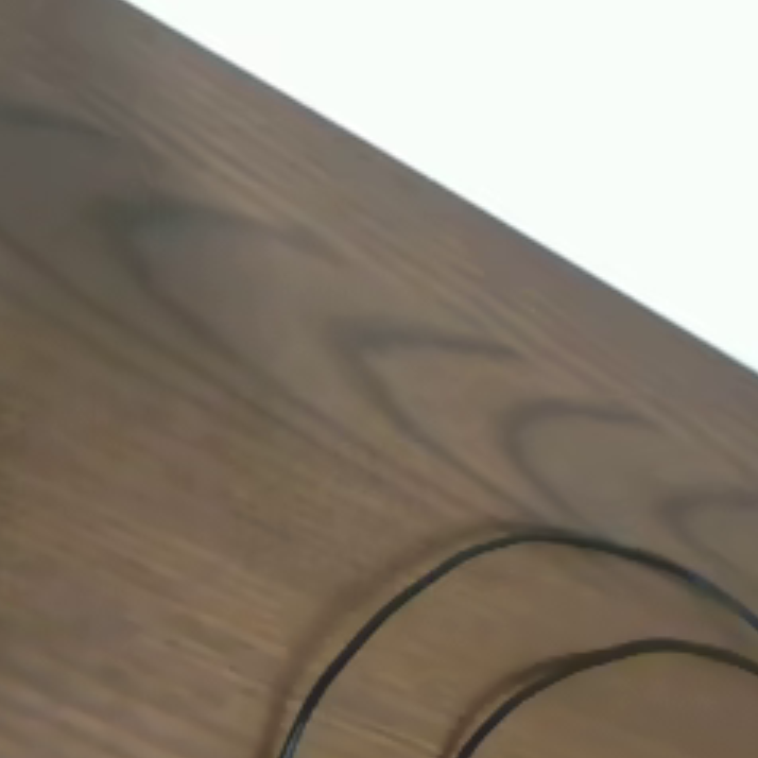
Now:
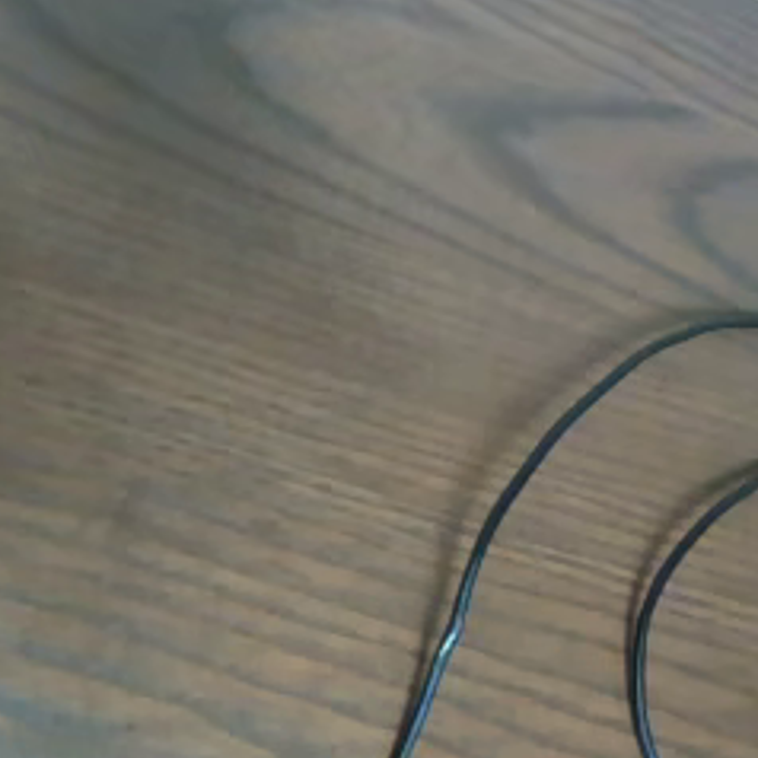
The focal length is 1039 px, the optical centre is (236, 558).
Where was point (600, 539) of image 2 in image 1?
[413, 715]
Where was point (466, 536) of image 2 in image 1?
[294, 700]
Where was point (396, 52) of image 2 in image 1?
[277, 271]
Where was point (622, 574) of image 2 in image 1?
[430, 749]
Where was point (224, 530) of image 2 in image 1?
[75, 672]
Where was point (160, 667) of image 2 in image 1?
out of view
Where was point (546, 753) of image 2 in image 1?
out of view
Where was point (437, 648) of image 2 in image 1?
out of view
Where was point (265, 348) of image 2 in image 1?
[133, 511]
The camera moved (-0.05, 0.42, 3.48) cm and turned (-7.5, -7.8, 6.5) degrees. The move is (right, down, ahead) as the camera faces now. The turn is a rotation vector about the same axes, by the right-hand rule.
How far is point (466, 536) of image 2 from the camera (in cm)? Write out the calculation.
Same point in image 1: (294, 700)
Lens distortion: small
With the camera's turn undone = (294, 700) rotated by (7.5, 7.8, -6.5) degrees = (445, 549)
Disparity in x = 445 - 466 = -21 px
Pixels from centre = 445 - 236 = 209 px
Depth = (focal length * move right - pixels from centre * move ahead) / disparity = (1039 * (-0.05) - 209 * 3.48) / (-21) = (-51.95 - 727.32) / (-21) = -779.27 / (-21) = 37.1 cm
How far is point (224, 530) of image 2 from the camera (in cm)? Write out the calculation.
Same point in image 1: (75, 672)
Lens distortion: small
With the camera's turn undone = (75, 672) rotated by (7.5, 7.8, -6.5) degrees = (224, 544)
Disparity in y = 544 - 530 = 14 px
Pixels from centre = 544 - 558 = -14 px
Depth = (focal length * move down - pixels from centre * move ahead) / disparity = (1039 * 0.42 - (-14) * 3.48) / 14 = (436.38 - (-48.72)) / 14 = 485.1 / 14 = 34.6 cm
